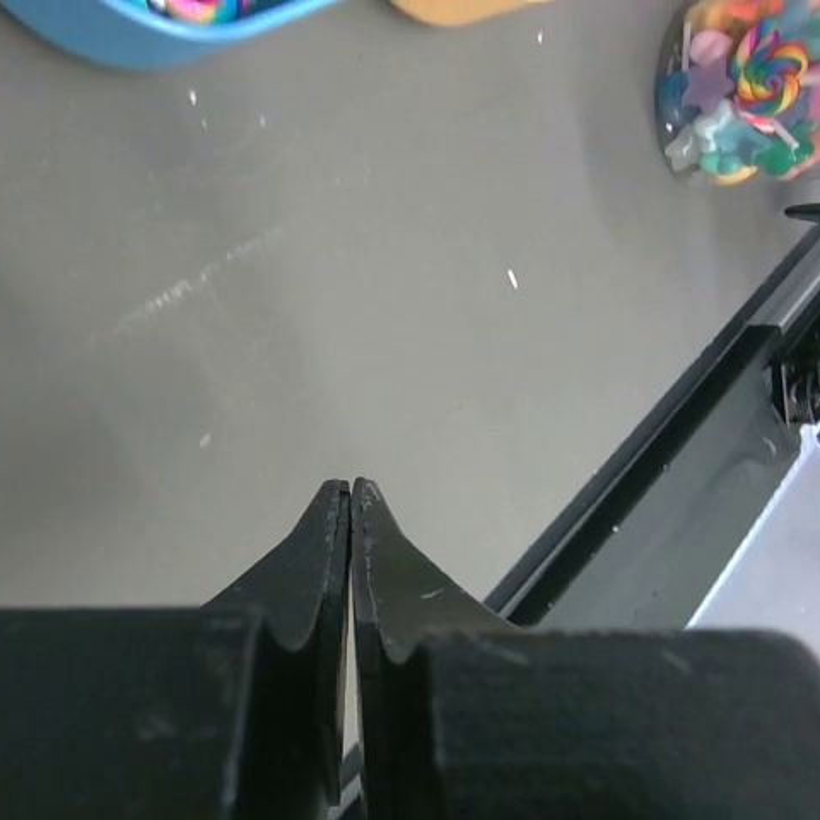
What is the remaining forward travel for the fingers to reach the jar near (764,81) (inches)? 7.8 inches
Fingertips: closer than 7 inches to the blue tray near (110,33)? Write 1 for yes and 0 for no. 1
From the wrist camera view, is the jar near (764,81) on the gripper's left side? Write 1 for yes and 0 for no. 0
